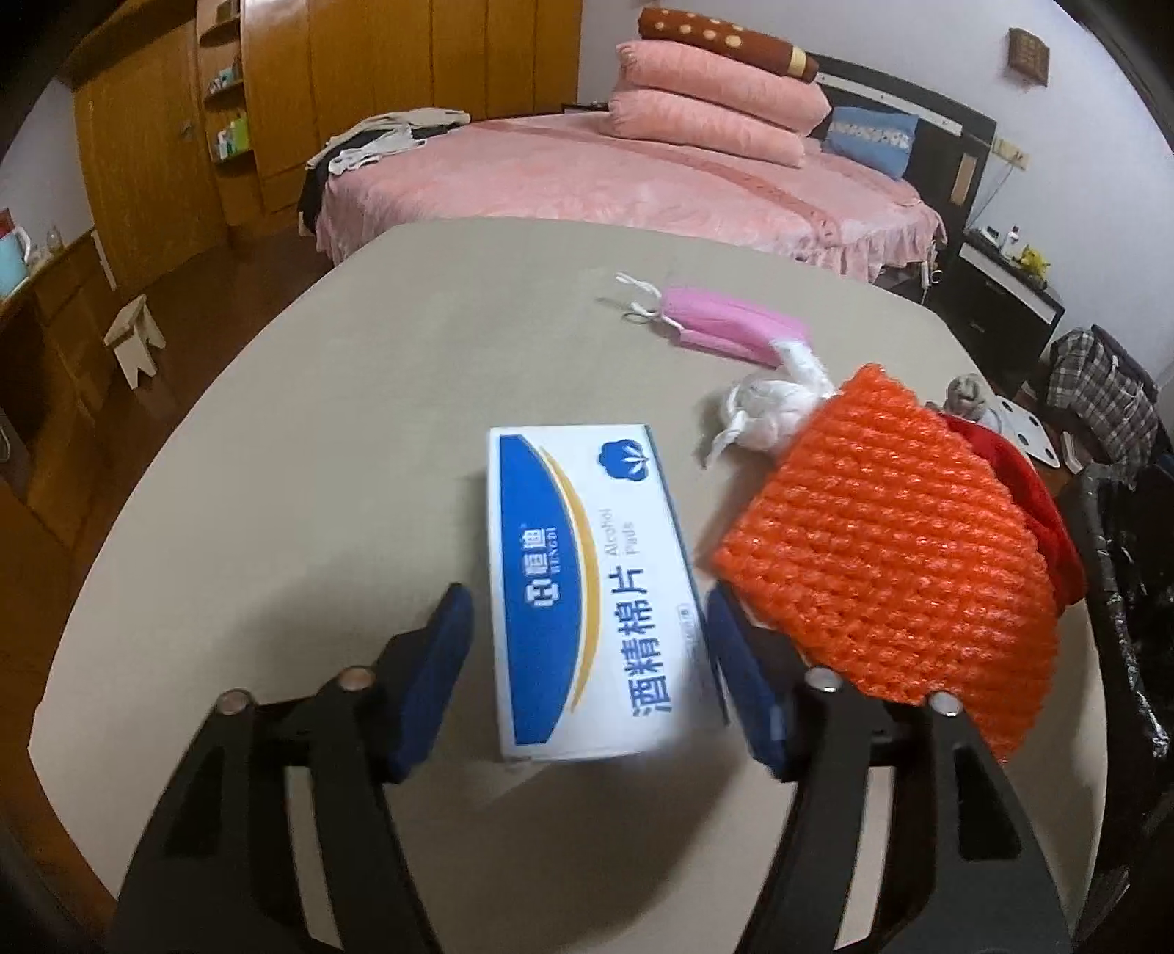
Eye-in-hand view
the pink mask near (715, 323) is the destination; in depth from the camera, the box near (601, 660) goes farther
The vertical direction in the picture that takes the box near (601, 660) to the pink mask near (715, 323) is up.
